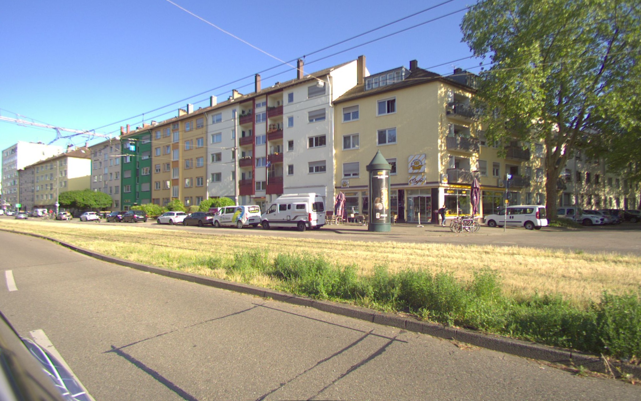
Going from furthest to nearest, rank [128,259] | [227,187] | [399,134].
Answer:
[227,187]
[399,134]
[128,259]

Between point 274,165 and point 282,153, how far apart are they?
226 cm

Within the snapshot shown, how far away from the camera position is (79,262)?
10.1m

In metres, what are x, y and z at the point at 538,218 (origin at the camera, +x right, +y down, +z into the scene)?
(16.59, 1.34, 24.75)

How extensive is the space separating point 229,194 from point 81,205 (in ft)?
122

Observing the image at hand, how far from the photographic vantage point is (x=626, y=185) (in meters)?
58.6

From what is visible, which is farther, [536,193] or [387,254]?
[536,193]

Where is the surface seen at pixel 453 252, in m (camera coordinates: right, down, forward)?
(4.21, 1.58, 10.18)

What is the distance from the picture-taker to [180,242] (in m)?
15.6

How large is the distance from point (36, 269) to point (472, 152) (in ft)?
104

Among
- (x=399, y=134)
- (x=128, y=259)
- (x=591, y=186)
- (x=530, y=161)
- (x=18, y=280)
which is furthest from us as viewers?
(x=591, y=186)

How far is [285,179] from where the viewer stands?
128ft

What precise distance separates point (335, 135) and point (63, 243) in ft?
84.2

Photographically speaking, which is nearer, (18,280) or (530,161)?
(18,280)

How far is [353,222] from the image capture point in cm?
3371

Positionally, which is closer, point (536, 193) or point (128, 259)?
point (128, 259)

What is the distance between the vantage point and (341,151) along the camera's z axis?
34.8 metres

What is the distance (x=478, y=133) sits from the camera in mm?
32608

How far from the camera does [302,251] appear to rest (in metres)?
11.1

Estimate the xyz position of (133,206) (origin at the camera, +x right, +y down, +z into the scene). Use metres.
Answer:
(-33.60, 1.26, 61.33)

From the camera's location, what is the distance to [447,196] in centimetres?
3295

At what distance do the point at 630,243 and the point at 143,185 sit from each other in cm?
6428

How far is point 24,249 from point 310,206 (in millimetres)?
16073
